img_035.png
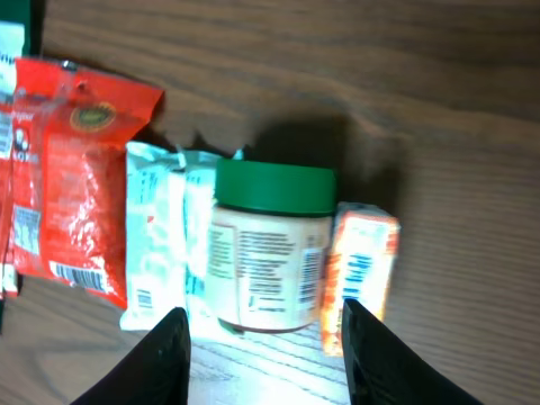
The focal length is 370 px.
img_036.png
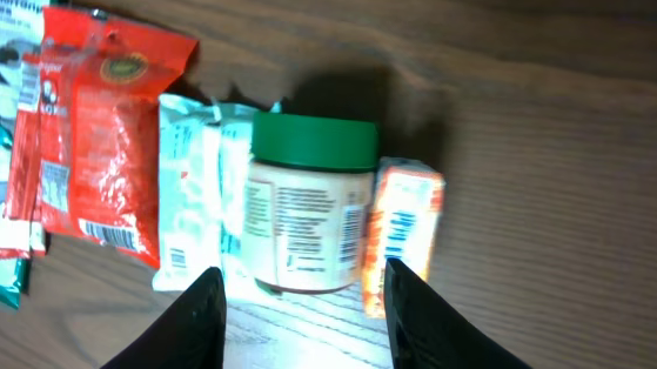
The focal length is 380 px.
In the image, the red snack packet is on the left.
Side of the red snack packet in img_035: left.
